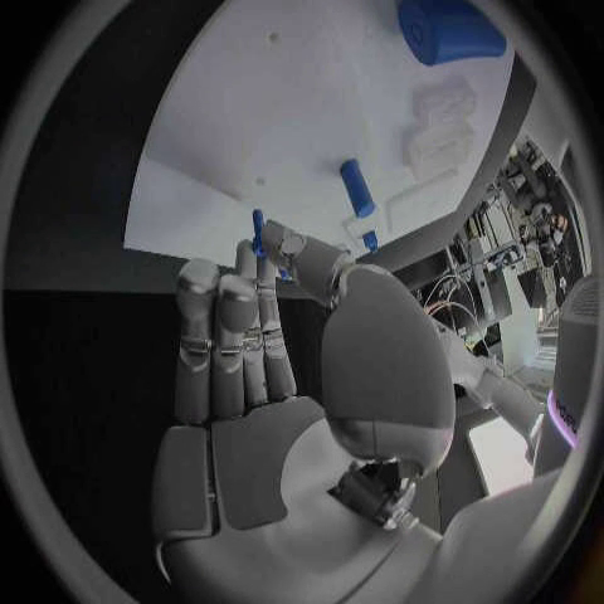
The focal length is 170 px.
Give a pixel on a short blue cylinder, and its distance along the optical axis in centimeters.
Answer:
[356, 188], 11.5 centimeters

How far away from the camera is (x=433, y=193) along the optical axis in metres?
0.18

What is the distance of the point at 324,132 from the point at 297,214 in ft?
0.29

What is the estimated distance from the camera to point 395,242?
1.160 ft

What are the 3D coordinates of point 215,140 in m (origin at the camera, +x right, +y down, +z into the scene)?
(-0.052, -0.083, 0.082)

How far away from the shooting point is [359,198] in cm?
11.4

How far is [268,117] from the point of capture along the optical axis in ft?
0.27

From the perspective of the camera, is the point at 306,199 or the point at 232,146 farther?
the point at 306,199

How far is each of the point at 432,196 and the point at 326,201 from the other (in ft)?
0.58

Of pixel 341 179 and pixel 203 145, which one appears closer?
pixel 203 145

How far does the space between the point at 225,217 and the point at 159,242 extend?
0.08 meters

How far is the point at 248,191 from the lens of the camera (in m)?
0.13

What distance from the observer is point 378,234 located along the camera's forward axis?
28.2 cm

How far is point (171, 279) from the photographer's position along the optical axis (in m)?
0.23

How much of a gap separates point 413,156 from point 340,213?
105mm

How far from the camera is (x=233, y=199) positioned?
136mm

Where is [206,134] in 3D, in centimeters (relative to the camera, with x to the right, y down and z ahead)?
(-5.6, -8.3, 7.6)

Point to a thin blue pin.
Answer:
(258, 223)
